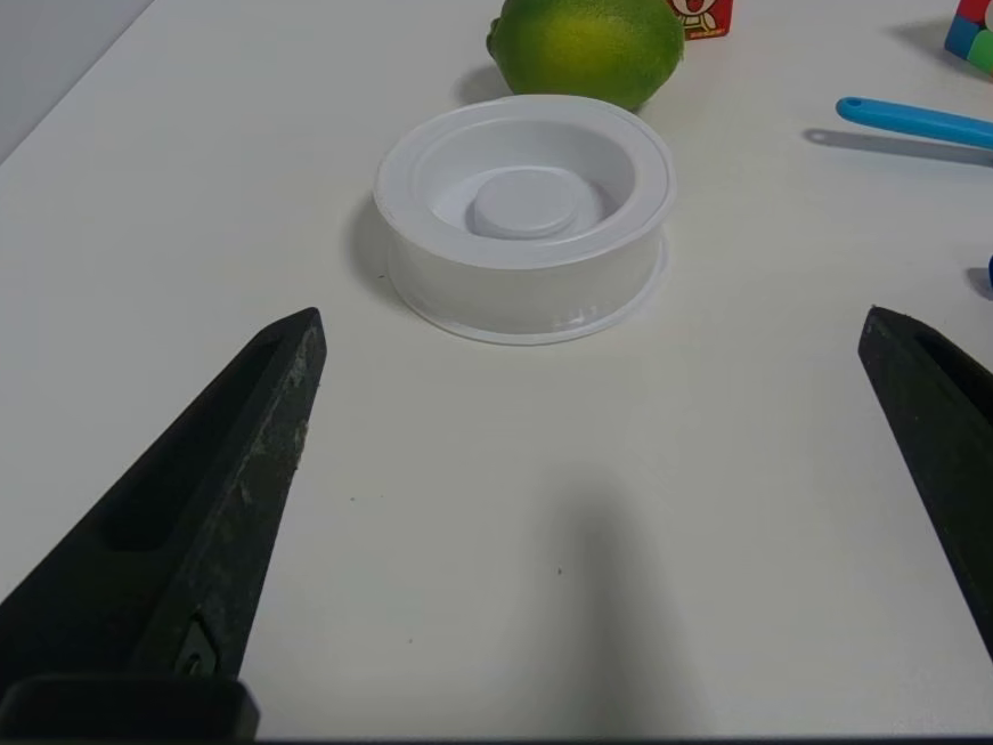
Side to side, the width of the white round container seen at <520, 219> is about 92 mm.
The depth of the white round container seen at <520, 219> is 264 mm.
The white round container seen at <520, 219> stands 34 mm high.
